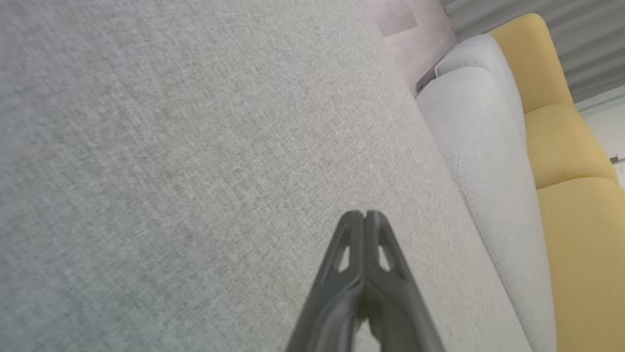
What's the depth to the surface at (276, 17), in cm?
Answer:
21.3 centimeters.
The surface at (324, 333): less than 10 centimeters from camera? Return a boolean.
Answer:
True
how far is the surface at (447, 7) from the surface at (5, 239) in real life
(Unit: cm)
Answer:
376.3 centimeters.
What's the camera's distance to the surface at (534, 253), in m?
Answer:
0.750 meters.
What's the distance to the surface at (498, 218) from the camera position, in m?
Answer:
0.638 meters.
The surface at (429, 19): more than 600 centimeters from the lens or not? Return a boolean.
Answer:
False
